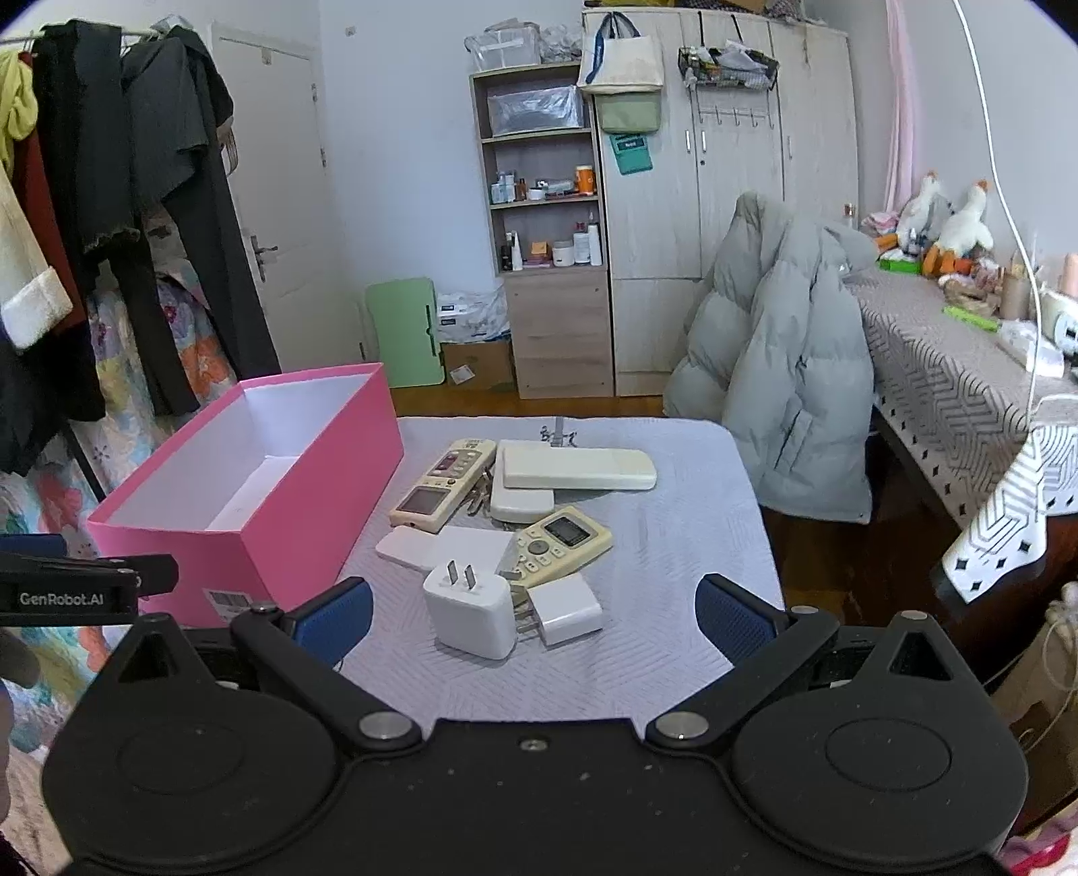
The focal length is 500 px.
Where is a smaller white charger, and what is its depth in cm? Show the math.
Position in the image: (566, 607)
Opposite edges: (535, 620), (596, 599)
Apparent size = √((596 − 535)² + (620 − 599)²) = 65 px
Actual size ≈ 4.2 cm
Distance = focal length × actual size ÷ apparent size = 500 × 4.2 ÷ 65 = 32.3 cm
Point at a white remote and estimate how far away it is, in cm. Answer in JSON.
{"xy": [580, 467], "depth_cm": 45.5}
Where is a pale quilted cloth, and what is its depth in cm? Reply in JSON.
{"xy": [641, 641], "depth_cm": 31.3}
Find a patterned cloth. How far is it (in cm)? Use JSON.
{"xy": [957, 390], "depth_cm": 51.7}
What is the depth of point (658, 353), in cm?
215.1
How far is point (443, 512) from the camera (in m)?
0.439
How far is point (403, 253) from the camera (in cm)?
235.6
